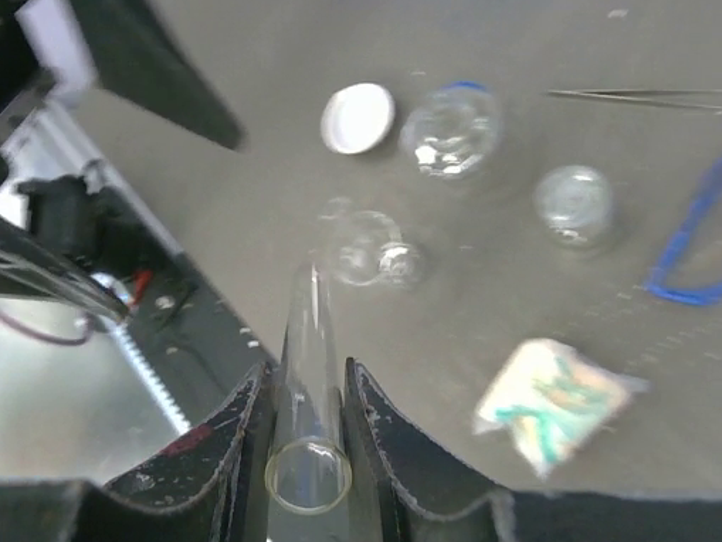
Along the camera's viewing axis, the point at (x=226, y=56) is 622 mm out.
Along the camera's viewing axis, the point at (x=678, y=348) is 386 mm out.
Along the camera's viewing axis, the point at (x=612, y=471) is 387 mm out.
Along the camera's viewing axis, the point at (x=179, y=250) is 599 mm out.
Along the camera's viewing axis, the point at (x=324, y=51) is 563 mm out.
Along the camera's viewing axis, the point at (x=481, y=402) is 434 mm out.
